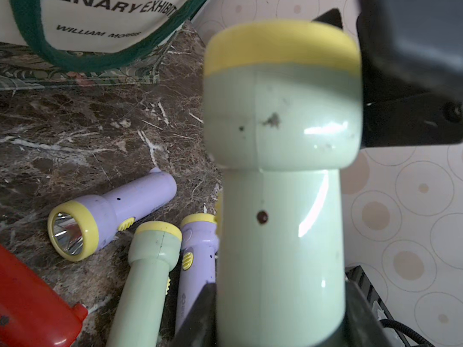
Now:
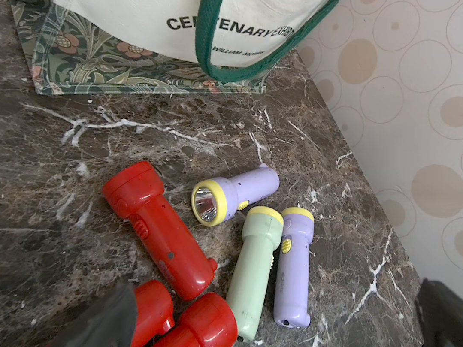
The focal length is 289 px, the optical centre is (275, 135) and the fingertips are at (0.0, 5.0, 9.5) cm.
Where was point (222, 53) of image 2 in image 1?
[74, 34]
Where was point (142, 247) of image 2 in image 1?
out of view
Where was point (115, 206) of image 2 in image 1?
out of view
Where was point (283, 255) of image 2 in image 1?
[184, 273]
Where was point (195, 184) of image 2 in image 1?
[52, 208]
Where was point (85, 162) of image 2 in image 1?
out of view
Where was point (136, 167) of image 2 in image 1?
out of view
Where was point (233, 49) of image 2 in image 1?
[90, 30]
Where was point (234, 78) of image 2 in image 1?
[98, 66]
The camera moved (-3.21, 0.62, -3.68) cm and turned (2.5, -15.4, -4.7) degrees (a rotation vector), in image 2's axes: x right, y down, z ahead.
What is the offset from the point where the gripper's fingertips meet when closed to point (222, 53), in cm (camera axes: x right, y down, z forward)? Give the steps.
Match in image 1: (74, 34)
Lens distortion: small
Without the rotation = (74, 34) rotated by (-2.5, 15.4, 4.7) degrees = (182, 49)
Parallax in x = 182 − 222 = -40 px
Pixels from centre = 182 − 275 = -93 px
Depth = (focal length × move right − pixels from centre × move ahead) ÷ parallax = (289 × (-3.21) − (-93) × (-3.68)) ÷ (-40) = (-927.69 − 342.24) ÷ (-40) = -1269.93 ÷ (-40) = 31.7 cm
Right of the camera ≈ -5.9 cm
Down from the camera ≈ -8.5 cm
From the fingertips = (right, down, depth) − fingertips = (-5.9, -8.5, 31.7) − (0.0, 5.0, 9.5) = (-5.9, -13.5, 22.2) cm
Between the fingers? no
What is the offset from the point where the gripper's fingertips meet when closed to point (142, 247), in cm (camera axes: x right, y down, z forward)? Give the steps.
Match in image 1: out of view, so can't triangulate
Estimated depth ≈ 26.4 cm
Right of the camera ≈ -12.2 cm
Down from the camera ≈ 9.6 cm
From the fingertips = (right, down, depth) − fingertips = (-12.2, 9.6, 26.4) − (0.0, 5.0, 9.5) = (-12.2, 4.6, 16.9) cm
Between the fingers? no
